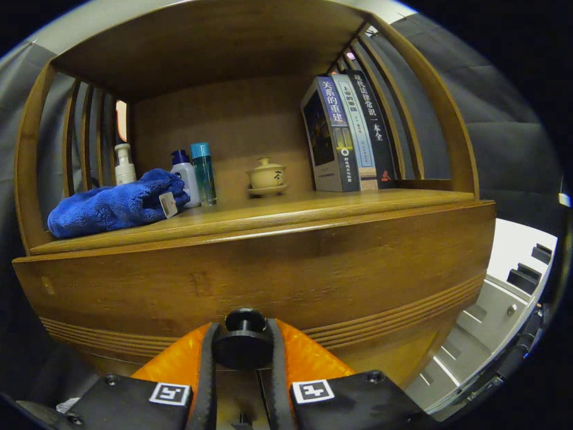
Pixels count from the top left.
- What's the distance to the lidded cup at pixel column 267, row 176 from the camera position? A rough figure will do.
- 47 cm
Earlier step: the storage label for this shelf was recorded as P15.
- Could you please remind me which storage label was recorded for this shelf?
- The recorded storage label was P15.
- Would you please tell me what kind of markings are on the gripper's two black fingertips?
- Each one has a square black-and-white marker on it.
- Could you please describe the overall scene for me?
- A wooden shelf unit holds a folded cloth and some bottles on the left, a small lidded cup in the middle and a few upright books on the right. The gripper's orange and black fingers reach in from the bottom, and dark fabric hangs in the background.
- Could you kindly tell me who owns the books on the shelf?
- I'm afraid the photo can't tell me who owns them.
